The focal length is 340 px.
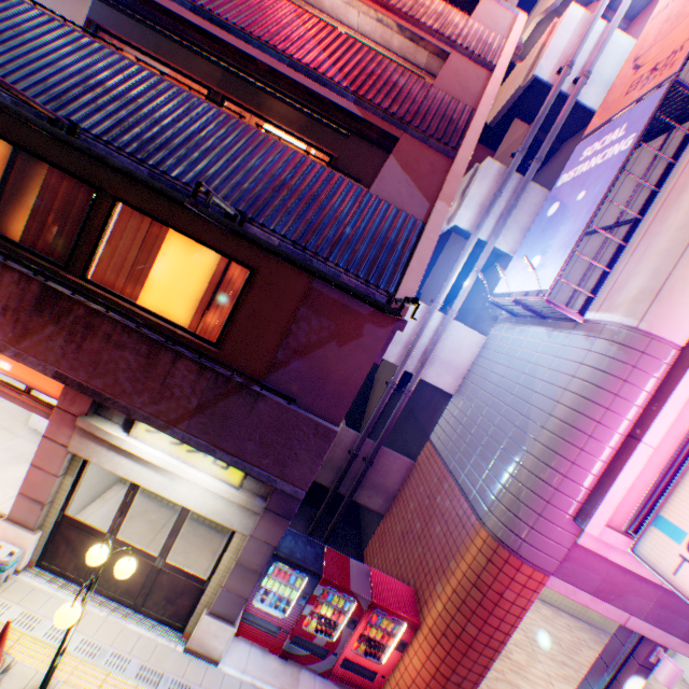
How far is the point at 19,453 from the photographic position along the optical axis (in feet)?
28.3

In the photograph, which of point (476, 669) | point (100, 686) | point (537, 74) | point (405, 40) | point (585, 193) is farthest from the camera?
point (537, 74)

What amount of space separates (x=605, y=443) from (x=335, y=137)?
792 centimetres

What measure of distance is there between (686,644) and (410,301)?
8743 mm

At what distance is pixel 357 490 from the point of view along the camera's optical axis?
11.3 meters

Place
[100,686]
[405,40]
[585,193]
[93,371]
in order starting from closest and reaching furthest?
[93,371], [100,686], [585,193], [405,40]

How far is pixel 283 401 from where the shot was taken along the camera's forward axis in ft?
16.5

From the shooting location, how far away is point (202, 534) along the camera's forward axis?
9.07 metres

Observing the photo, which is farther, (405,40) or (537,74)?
(537,74)

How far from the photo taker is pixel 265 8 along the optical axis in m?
6.88

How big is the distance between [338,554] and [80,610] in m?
4.76

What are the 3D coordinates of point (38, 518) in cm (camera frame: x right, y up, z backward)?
(-549, -312, -618)

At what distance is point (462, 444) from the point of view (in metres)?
8.96

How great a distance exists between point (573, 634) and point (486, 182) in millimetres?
16859

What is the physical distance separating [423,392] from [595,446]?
7.80m

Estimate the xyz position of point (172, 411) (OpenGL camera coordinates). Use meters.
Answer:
(-2.48, -0.97, -4.98)

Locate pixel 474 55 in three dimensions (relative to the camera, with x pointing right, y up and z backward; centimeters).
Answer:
(313, 697, -831)

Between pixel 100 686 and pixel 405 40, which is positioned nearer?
pixel 100 686

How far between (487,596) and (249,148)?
881cm

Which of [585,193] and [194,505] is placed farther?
[585,193]

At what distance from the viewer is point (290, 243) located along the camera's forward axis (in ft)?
15.8

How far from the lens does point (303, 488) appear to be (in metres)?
5.12

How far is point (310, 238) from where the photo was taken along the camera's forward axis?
4.92 metres
